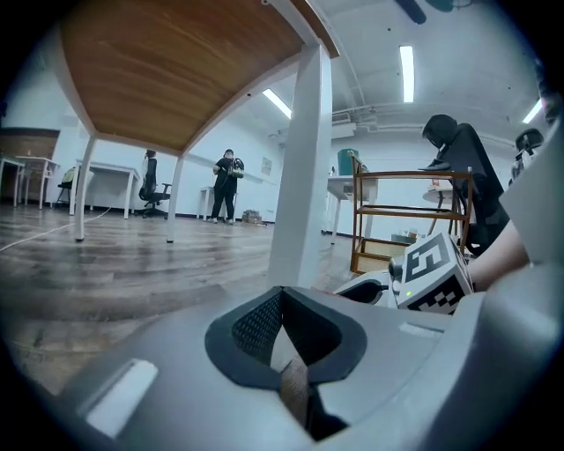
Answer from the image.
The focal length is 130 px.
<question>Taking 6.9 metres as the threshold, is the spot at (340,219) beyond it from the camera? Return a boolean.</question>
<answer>False</answer>
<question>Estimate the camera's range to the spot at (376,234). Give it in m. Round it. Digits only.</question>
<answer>2.9</answer>
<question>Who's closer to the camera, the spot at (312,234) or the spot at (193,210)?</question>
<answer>spot at (312,234)</answer>
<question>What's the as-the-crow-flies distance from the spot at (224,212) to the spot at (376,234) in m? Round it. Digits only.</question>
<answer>3.9</answer>
